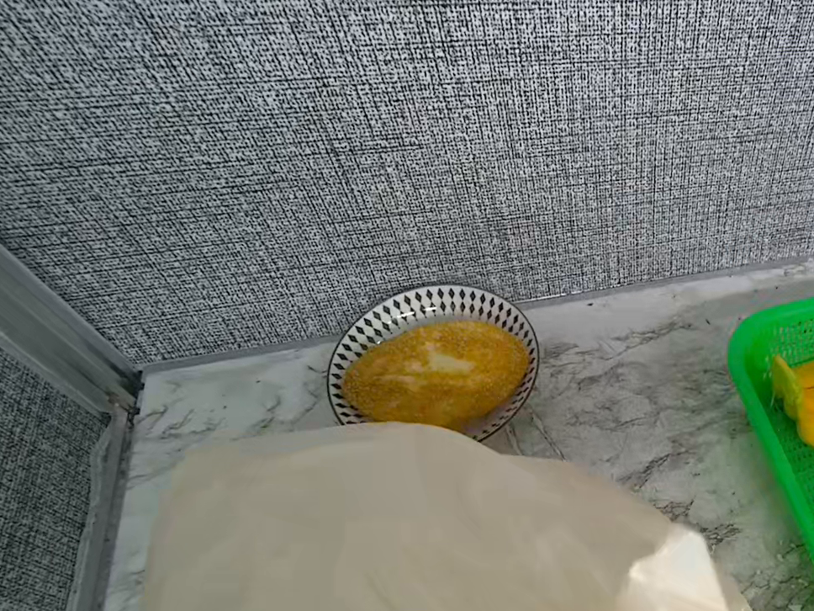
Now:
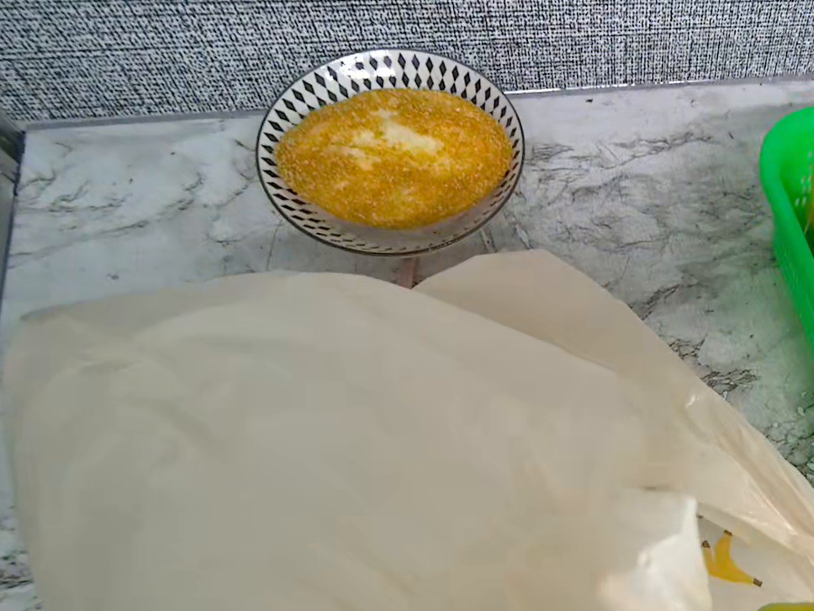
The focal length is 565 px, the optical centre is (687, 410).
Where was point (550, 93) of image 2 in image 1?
[558, 300]
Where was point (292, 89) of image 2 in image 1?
[355, 325]
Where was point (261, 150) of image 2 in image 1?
[331, 377]
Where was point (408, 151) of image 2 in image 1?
[448, 372]
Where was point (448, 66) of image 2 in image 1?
[477, 295]
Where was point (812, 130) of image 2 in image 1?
[771, 324]
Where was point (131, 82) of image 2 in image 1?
[228, 327]
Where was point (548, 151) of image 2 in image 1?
[558, 349]
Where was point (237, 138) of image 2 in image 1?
[309, 364]
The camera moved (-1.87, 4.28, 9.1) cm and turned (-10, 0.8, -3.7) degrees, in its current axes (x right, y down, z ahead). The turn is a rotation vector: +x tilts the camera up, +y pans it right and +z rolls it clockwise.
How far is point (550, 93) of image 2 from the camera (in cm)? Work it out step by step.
Match in image 1: (558, 300)
Lens distortion: small, but non-square pixels can throw off triangulation
Estimated depth: about 55.2 cm
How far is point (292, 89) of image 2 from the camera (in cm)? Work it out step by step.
Match in image 1: (355, 325)
Lens distortion: small, but non-square pixels can throw off triangulation
Estimated depth: about 45.8 cm
